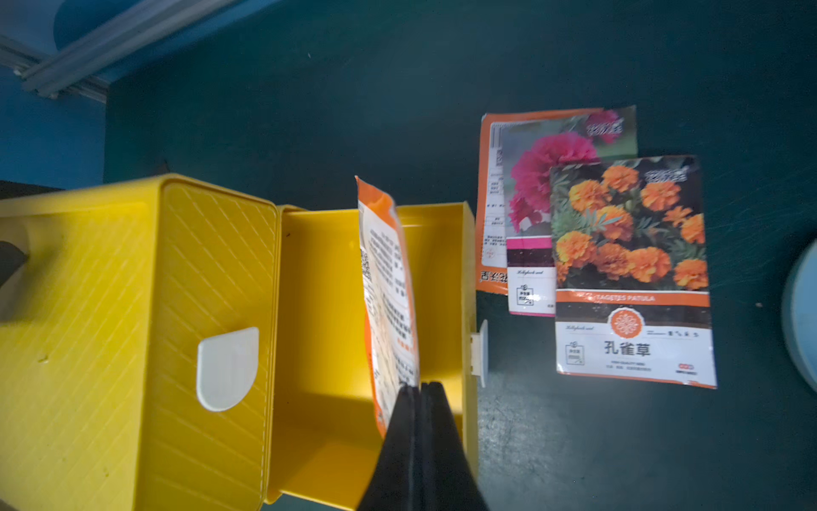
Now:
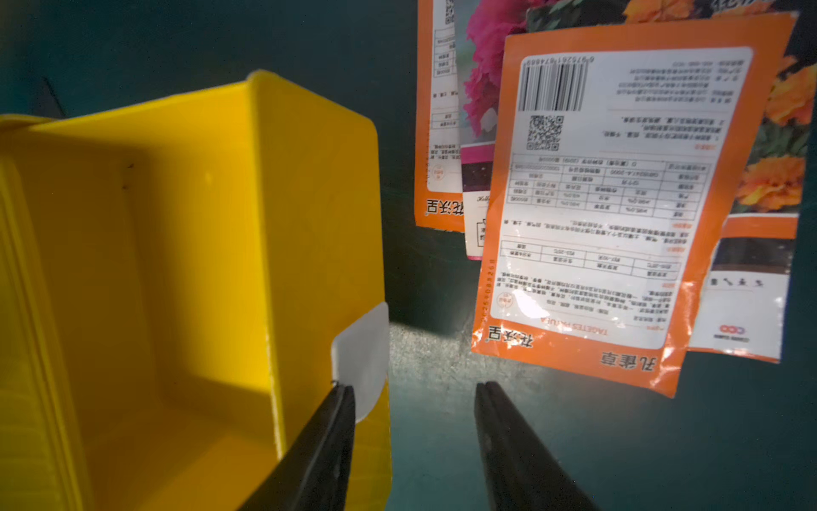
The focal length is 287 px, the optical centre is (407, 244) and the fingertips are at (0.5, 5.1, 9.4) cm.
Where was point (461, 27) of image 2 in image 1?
[507, 169]
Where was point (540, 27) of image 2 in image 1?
[556, 177]
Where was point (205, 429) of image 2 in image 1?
[315, 438]
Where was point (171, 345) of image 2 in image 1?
[291, 368]
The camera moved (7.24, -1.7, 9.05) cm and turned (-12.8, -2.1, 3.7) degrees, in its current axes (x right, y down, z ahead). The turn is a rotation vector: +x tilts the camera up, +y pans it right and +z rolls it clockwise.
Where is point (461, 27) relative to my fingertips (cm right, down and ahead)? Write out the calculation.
Match in image 1: (507, 169)
Lens distortion: small
Without the rotation = (507, 169) rotated by (12.8, 2.1, -3.7) degrees = (521, 86)
Shift in x = 521 − 461 = 60 px
Pixels from centre = 521 − 407 = 114 px
Depth = (focal length × move right − pixels from centre × move ahead) / shift = (287 × 7.24 − 114 × 9.05) / 60 = (2077.88 − 1031.7) / 60 = 1046.18 / 60 = 17.4 cm
Right of the camera ≈ 3.3 cm
Down from the camera ≈ -12.2 cm
Offset = (right, down, depth) − fingertips = (3.3, -12.2, 17.4) − (0.5, 5.1, 9.4) = (2.8, -17.3, 8.0) cm
Is that point where the fingertips would close? no
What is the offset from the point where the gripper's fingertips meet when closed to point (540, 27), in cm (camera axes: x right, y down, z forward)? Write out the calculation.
Match in image 1: (556, 177)
Lens distortion: small, but non-square pixels can throw off triangulation
Depth ≈ 15.4 cm
Right of the camera ≈ 7.2 cm
Down from the camera ≈ -10.8 cm
Offset = (right, down, depth) − fingertips = (7.2, -10.8, 15.4) − (0.5, 5.1, 9.4) = (6.7, -15.9, 6.0) cm
Is that point where the fingertips would close? no
